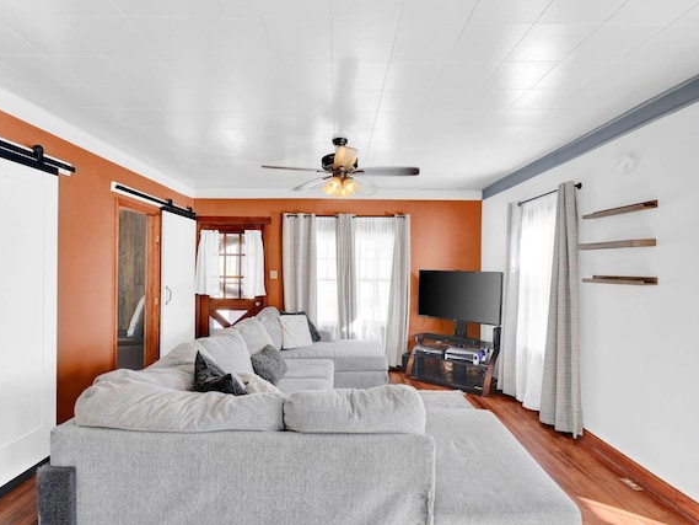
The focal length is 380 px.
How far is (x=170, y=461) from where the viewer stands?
4.99 feet

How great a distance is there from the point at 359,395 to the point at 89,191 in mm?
3008

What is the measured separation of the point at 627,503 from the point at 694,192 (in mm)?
1933

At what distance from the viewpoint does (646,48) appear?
6.44 ft

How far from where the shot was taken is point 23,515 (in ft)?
7.14

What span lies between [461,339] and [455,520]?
3401 mm

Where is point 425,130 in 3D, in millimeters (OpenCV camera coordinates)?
(623, -1073, 3125)

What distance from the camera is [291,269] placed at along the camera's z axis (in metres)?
5.36

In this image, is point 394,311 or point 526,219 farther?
point 394,311

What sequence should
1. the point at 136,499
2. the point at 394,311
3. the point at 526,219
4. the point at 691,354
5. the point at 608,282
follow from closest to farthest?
the point at 136,499
the point at 691,354
the point at 608,282
the point at 526,219
the point at 394,311

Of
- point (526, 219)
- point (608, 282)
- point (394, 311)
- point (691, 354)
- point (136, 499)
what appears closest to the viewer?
point (136, 499)

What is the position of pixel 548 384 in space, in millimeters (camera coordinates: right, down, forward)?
(1819, 1113, 3507)

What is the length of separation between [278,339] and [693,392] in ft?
11.5

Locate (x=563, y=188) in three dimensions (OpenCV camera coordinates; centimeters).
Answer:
(190, -66, 342)

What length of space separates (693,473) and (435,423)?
1.55 metres

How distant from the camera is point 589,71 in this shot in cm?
220

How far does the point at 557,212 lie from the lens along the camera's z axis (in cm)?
347

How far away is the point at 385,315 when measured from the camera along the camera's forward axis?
212 inches

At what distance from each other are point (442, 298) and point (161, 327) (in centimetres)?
347

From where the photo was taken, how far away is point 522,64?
211 centimetres

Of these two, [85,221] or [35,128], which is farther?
[85,221]

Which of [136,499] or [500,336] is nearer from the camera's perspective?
[136,499]

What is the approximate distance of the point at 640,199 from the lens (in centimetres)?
268
